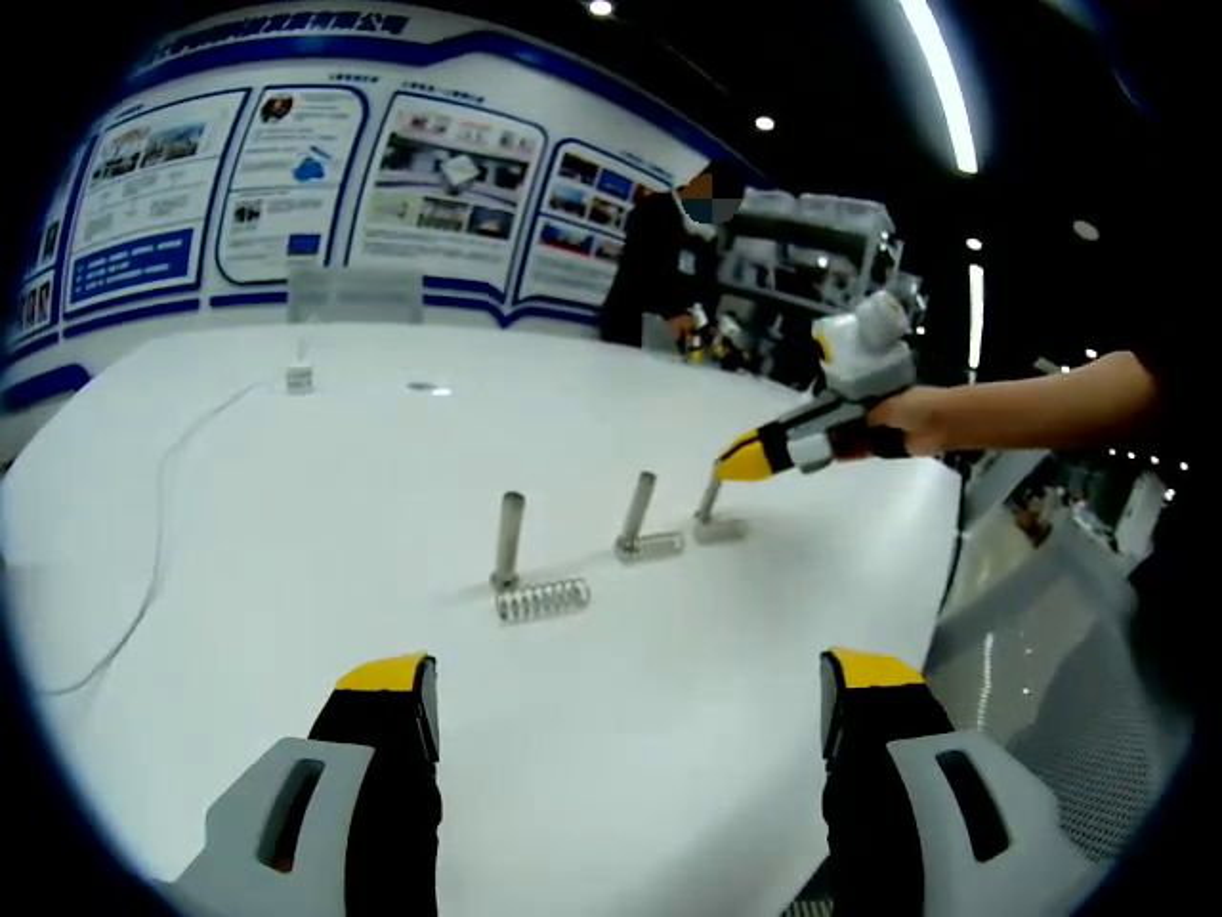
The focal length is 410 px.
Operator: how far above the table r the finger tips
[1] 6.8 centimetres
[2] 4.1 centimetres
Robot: 1
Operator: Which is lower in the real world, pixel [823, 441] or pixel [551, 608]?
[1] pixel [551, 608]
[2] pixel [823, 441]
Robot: 1
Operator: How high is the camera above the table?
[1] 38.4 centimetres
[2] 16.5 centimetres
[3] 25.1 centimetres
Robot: 2
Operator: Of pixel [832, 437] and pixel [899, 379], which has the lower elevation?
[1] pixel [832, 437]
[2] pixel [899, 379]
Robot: 1
